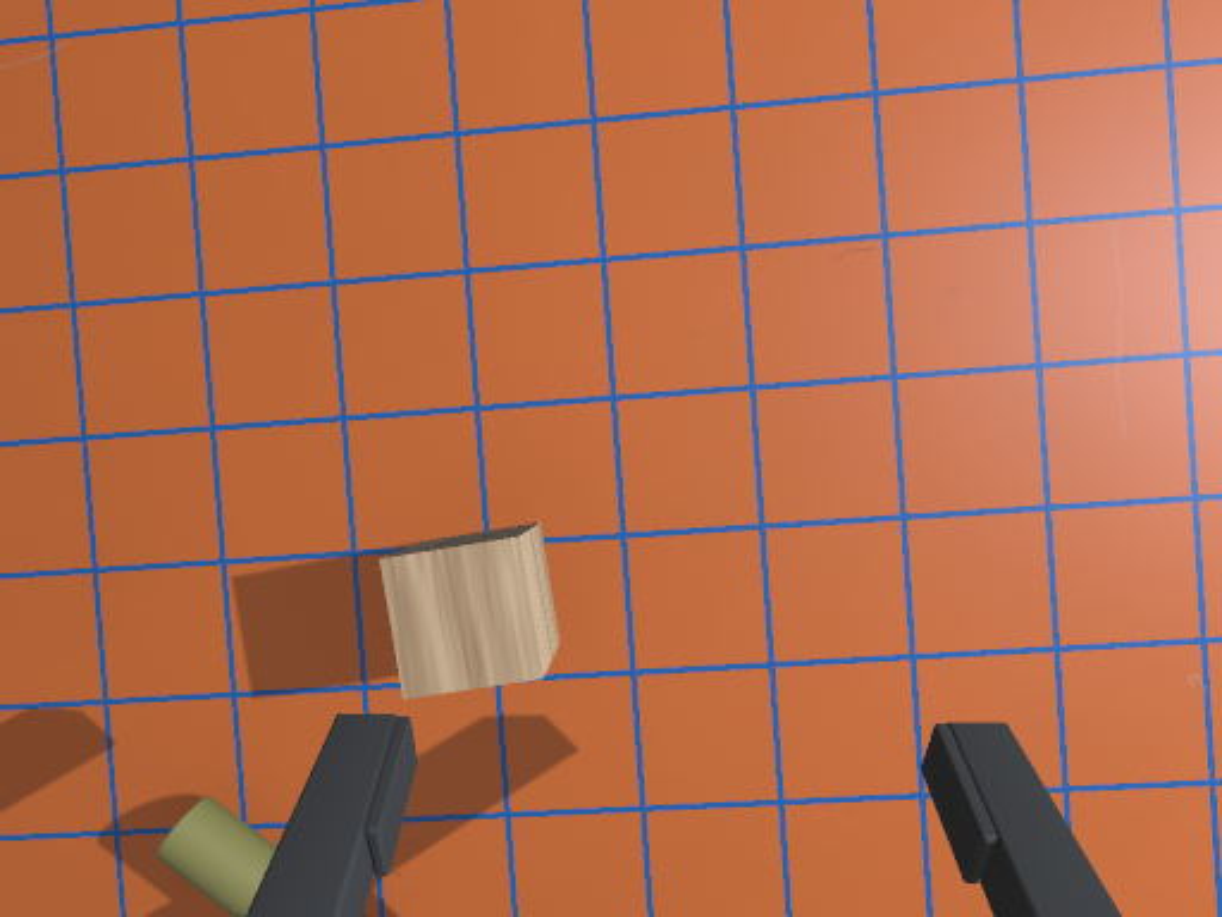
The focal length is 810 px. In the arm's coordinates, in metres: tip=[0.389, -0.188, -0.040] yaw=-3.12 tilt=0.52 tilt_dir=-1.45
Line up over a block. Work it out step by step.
Block: pixel (471, 610)
Going straight down, the gripper lands at: (666, 653)
Gap right in the picture ≈ -0.037 m
Gap up in the picture ≈ 0.015 m
Picture right, in the arm's axes = (cos(yaw), sin(yaw)) = (cos(-3.12), sin(-3.12)) = (-1.000, -0.022)
Picture up, in the arm's axes = (-sin(yaw), cos(yaw)) = (0.022, -1.000)
Move = gap right × picture right + gap up × picture up = -0.037 × (-1.000, -0.022) + 0.015 × (0.022, -1.000) = (0.037, -0.014) m
Goal = tip + move = (0.389, -0.188) + (0.037, -0.014) = (0.426, -0.202) m
Length of the move = √(0.037² + (-0.014)²) = 0.040 m
Lined up before moving (within 0.02 m)? 0.040 ≥ 0.02, so no
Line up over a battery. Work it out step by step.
Battery: pixel (218, 856)
Going straight down, the gripper lands at: (666, 653)
Gap right in the picture ≈ -0.091 m
Gap up in the picture ≈ -0.040 m
Picture right, in the arm's axes = (cos(yaw), sin(yaw)) = (cos(-3.12), sin(-3.12)) = (-1.000, -0.022)
Picture up, in the arm's axes = (-sin(yaw), cos(yaw)) = (0.022, -1.000)
Move = gap right × picture right + gap up × picture up = -0.091 × (-1.000, -0.022) + (-0.040) × (0.022, -1.000) = (0.090, 0.042) m
Goal = tip + move = (0.389, -0.188) + (0.090, 0.042) = (0.479, -0.146) m
Length of the move = √(0.090² + 0.042²) = 0.099 m
Lined up before moving (within 0.02 m)? 0.099 ≥ 0.02, so no
